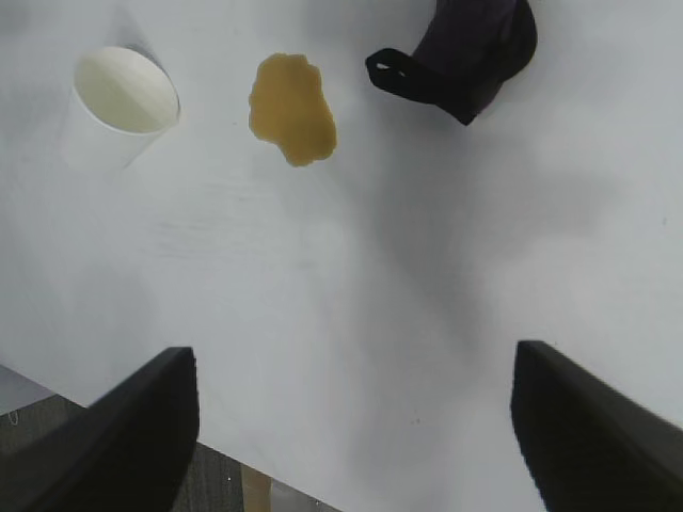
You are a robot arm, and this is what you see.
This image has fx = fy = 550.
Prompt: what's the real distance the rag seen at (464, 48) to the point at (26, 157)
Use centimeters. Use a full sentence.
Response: distance from the rag seen at (464, 48) to the point at (26, 157) is roughly 44.3 centimeters

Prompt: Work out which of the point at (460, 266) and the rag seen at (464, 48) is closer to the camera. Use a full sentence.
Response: For the point at (460, 266) versus the rag seen at (464, 48), closer to the camera is the rag seen at (464, 48).

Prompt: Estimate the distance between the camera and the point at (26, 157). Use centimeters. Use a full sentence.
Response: The estimated depth of the point at (26, 157) from the camera is 51.5 centimeters.

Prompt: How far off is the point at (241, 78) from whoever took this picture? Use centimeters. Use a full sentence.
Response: Seen from the camera, the point at (241, 78) lies at a depth of 36.1 centimeters.

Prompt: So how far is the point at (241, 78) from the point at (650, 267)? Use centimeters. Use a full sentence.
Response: The estimated distance from the point at (650, 267) to the point at (241, 78) is 26.3 centimeters.

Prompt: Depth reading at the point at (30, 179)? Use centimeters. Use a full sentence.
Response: From the viewpoint of this photo, the point at (30, 179) is 51.4 centimeters away.

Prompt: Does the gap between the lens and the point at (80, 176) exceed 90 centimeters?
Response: no

